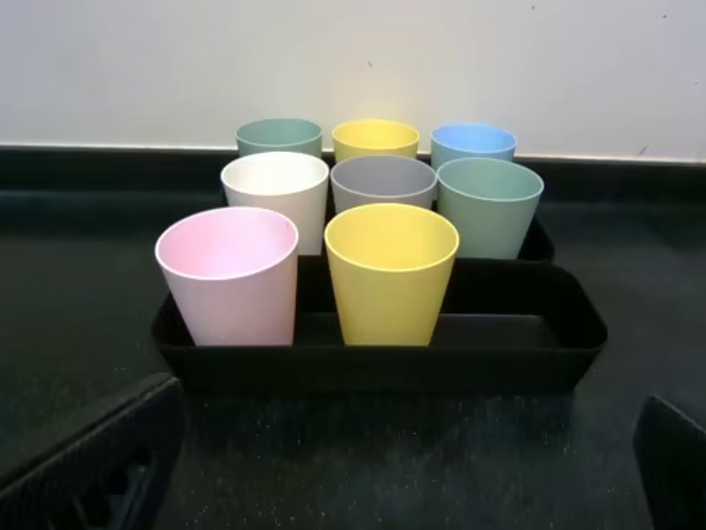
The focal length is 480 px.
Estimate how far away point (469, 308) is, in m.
0.351
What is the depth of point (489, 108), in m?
0.487
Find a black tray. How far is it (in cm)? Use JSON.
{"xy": [521, 333], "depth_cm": 34.0}
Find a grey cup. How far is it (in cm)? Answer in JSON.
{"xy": [371, 178], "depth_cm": 37.9}
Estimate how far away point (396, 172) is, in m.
0.376
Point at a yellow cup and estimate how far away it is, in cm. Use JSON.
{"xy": [390, 240], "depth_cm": 30.6}
